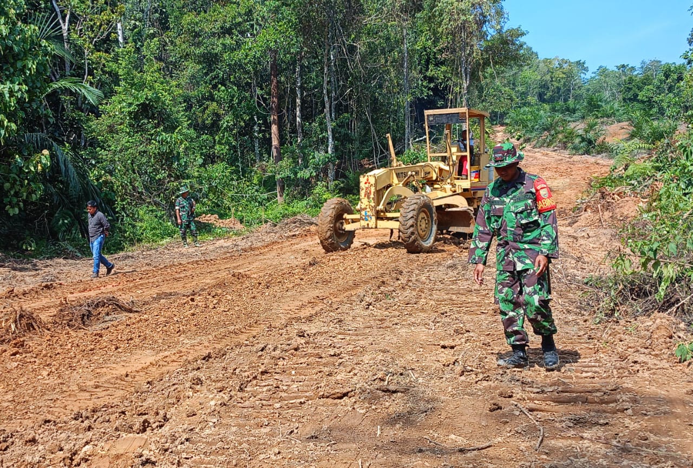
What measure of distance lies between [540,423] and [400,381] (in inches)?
50.6

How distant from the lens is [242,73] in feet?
77.3

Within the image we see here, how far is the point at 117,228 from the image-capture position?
16281mm

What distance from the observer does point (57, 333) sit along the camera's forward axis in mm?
6965

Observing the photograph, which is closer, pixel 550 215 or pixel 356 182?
pixel 550 215

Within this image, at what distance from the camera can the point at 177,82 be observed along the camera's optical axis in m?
22.7

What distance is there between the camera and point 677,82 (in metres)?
39.2

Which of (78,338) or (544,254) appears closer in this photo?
(544,254)

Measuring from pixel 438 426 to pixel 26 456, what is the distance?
2.85 m

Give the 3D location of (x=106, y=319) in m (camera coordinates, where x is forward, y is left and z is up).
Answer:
(7.64, 3.17, -1.13)

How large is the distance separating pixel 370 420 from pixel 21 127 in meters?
13.0

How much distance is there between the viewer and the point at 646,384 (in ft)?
15.5

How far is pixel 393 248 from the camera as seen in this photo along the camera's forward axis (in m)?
12.2

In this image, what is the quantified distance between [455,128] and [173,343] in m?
8.39

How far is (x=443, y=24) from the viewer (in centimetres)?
2597

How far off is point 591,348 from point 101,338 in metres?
5.39

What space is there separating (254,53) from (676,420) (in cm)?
2005

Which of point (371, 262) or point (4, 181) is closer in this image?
point (371, 262)

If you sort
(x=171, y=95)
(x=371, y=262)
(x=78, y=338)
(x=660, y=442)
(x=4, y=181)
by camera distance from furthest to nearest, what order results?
(x=171, y=95)
(x=4, y=181)
(x=371, y=262)
(x=78, y=338)
(x=660, y=442)

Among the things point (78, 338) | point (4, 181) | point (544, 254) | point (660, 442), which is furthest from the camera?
point (4, 181)

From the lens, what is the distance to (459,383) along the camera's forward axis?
4938 millimetres

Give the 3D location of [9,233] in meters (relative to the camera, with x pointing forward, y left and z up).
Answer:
(14.76, 8.60, 0.02)

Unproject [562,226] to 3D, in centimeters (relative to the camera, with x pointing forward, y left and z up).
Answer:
(1481, -553, 19)
